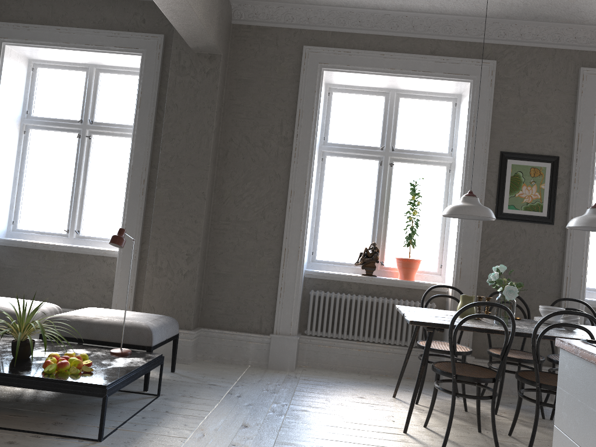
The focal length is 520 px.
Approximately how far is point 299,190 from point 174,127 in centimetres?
125

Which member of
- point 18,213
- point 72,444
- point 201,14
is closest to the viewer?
point 72,444

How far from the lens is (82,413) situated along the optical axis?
3.09 metres

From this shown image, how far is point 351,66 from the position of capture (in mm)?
4742

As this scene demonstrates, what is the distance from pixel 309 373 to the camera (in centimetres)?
462

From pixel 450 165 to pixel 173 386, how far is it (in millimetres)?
3211

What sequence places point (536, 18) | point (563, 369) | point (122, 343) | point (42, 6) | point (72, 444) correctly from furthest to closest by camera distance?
point (42, 6)
point (536, 18)
point (122, 343)
point (72, 444)
point (563, 369)

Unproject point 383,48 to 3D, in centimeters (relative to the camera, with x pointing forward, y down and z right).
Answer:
(477, -162, 59)

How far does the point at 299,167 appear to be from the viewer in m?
4.73

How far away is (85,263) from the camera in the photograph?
5.04 m

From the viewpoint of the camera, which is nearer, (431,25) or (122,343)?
(122,343)

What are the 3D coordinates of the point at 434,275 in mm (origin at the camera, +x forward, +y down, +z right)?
(5002, 505, 1108)

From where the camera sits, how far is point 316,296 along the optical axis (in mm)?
4792

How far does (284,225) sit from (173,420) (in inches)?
80.5

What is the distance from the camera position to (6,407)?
3073 millimetres

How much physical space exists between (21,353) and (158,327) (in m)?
0.93

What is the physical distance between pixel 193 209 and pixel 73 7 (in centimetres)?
234

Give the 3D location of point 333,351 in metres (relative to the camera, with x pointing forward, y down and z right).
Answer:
(4.84, 1.21, 0.13)

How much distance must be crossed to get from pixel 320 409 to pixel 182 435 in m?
1.07

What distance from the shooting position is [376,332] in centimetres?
475

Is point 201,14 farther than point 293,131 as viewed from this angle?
No

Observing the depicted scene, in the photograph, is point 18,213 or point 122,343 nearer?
point 122,343

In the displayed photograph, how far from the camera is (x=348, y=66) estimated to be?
4742mm
